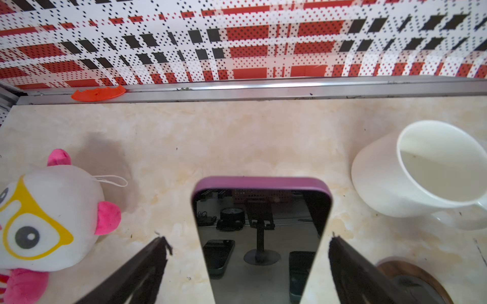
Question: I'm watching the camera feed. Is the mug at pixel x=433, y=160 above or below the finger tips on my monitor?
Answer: The mug at pixel x=433, y=160 appears above the finger tips in the image.

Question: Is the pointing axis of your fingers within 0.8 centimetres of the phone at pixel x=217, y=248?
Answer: no

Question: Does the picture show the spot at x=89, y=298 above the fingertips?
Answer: No.

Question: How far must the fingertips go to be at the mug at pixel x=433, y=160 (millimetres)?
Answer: The mug at pixel x=433, y=160 is 251 millimetres away.

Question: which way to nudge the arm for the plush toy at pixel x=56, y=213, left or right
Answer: I'm going with left.

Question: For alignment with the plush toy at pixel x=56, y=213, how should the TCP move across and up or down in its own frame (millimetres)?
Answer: It's 205 millimetres to the left and 53 millimetres down.

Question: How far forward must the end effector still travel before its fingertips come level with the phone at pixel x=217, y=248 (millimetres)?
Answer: 7 millimetres ahead.

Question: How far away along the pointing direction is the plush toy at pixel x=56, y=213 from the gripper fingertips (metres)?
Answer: Approximately 0.079 metres.

